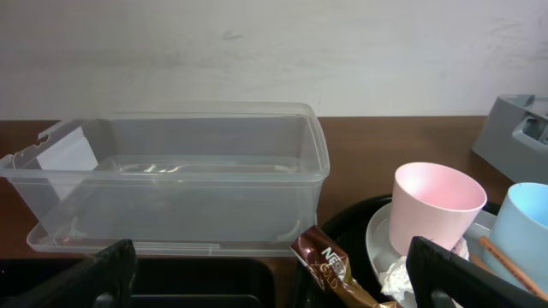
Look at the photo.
[request] In image coordinates, must the pale plate seen at column 383, row 256 move up or down to reach the pink cup seen at column 438, row 196?
[reply] up
[request] Taking the pale plate seen at column 383, row 256 as the fixed target, in which direction, right or left, must the light-blue cup seen at column 518, row 235 travel within the frame?
[reply] left
[request] Left or right: in which direction does the pink cup seen at column 438, row 196 need to move to be horizontally centred, with the camera kept still?
[reply] left
[request] Would the fingertips go beyond being level with the pale plate seen at column 383, row 256 if the gripper moved 9cm the way it points? Answer yes or no.
[reply] no
[request] Would a 20cm advance along the gripper axis leave the fingertips short of the level of the pink cup seen at column 438, row 196? Answer yes or no.
[reply] no
